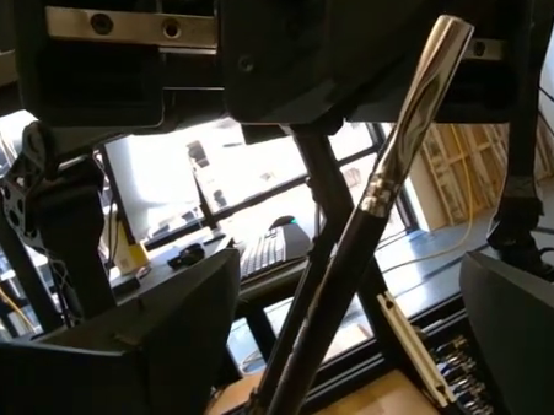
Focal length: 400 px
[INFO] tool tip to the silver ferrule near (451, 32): 6.3 centimeters.
